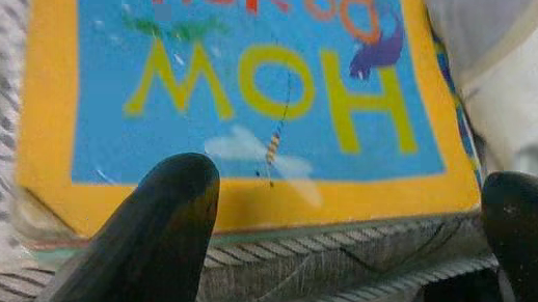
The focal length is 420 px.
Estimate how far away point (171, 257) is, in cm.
7.3
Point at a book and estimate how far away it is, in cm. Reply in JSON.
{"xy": [254, 36], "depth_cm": 16.7}
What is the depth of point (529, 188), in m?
0.087
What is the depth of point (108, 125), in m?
0.139
